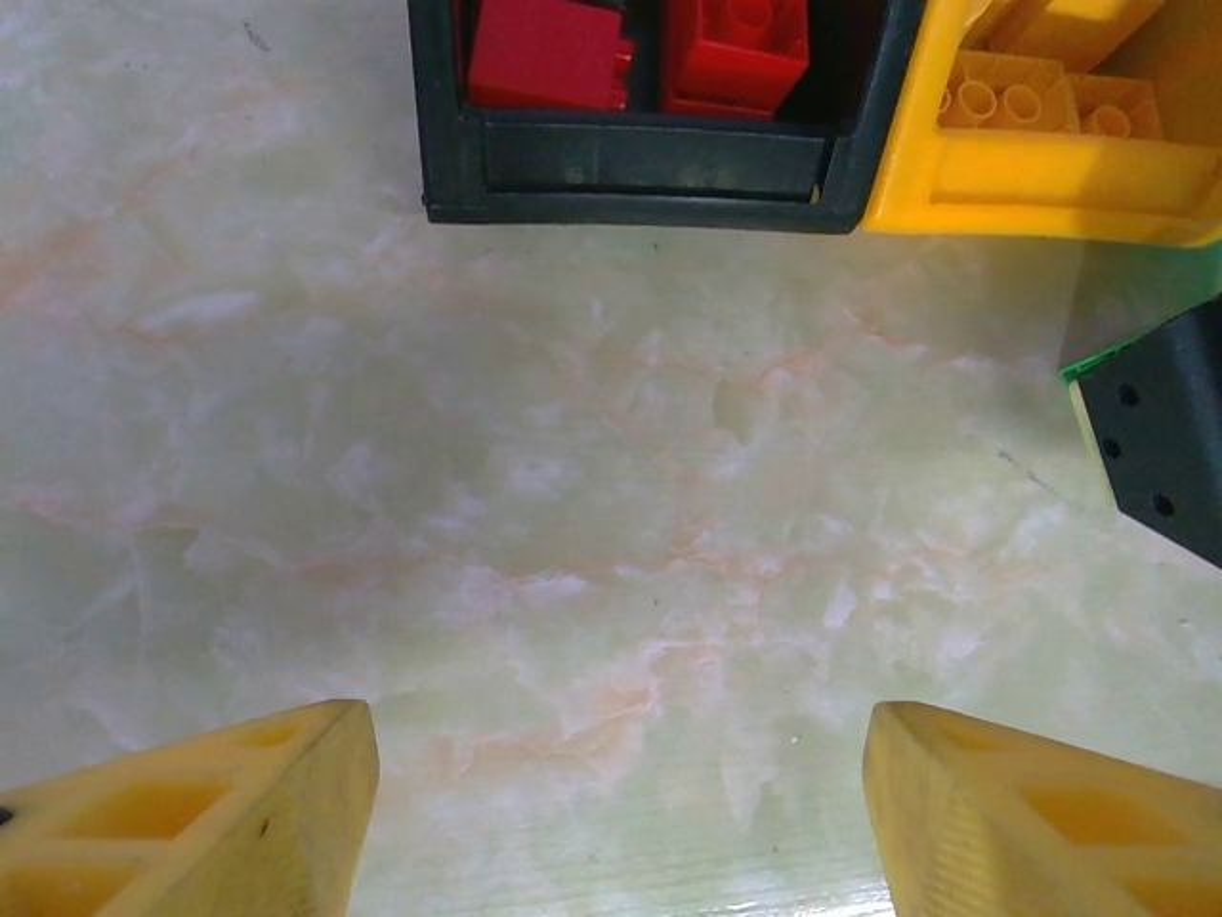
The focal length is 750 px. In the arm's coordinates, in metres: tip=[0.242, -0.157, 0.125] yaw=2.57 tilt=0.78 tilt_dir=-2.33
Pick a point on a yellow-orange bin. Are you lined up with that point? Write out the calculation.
Yellow-orange bin: at (1062, 119)
Where the gripper would land if lowered straight down: (545, 670)
Gap right in the image ~ 0.154 m
Gap up in the image ~ 0.171 m
Image right, in the arm's axes = (cos(yaw), sin(yaw)) = (cos(2.57), sin(2.57)) = (-0.841, 0.541)
Image up, in the arm's axes = (-sin(yaw), cos(yaw)) = (-0.541, -0.841)
Move = gap right * image right + gap up * image up = 0.154 * (-0.841, 0.541) + 0.171 * (-0.541, -0.841) = (-0.222, -0.060) m
Goal = tip + move = (0.242, -0.157) + (-0.222, -0.060) = (0.020, -0.217) m
Length of the move = sqrt((-0.222)**2 + (-0.060)**2) = 0.230 m
Lined up (within 0.02 m)? 0.230 >= 0.02, so no
